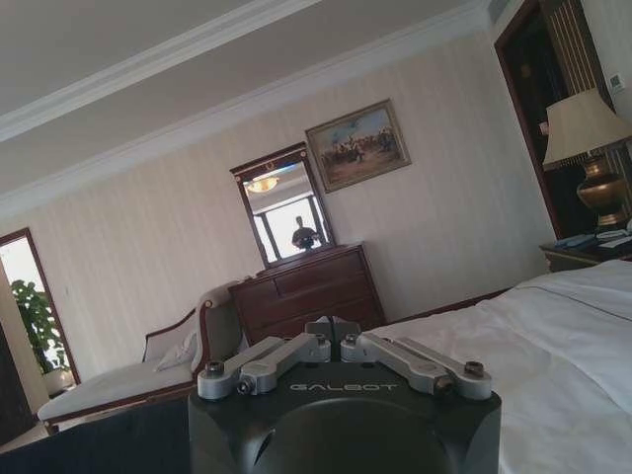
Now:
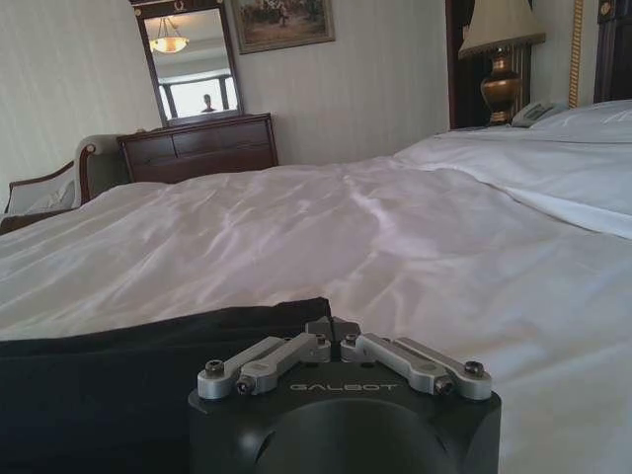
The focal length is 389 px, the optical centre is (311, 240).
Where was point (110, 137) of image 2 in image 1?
[223, 289]
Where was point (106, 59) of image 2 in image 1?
[215, 220]
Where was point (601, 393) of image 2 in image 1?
out of view
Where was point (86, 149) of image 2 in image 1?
[205, 305]
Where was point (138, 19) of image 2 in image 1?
[238, 183]
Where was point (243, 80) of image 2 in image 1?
[331, 215]
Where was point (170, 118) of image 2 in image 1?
[271, 260]
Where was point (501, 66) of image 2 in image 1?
[596, 170]
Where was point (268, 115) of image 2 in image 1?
[359, 246]
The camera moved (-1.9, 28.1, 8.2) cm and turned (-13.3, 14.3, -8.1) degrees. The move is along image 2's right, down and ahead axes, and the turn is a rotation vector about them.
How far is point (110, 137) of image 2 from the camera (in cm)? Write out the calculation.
In image 1: (223, 289)
Lens distortion: small
Corrected for the turn = (223, 289) rotated by (13.3, -14.3, 8.1) degrees = (112, 177)
Shift in y = 177 − 137 = 40 px
Pixels from centre = 177 − 240 = -63 px
Depth = (focal length × move down − pixels from centre × move ahead) / shift = (389 × 28.1 − (-63) × 8.2) / 40 = (10930.9 − (-516.6)) / 40 = 11447.5 / 40 = 286.2 cm
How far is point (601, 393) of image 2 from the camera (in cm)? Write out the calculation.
In image 1: out of view, so can't triangulate
Estimated depth ≈ 22.6 cm
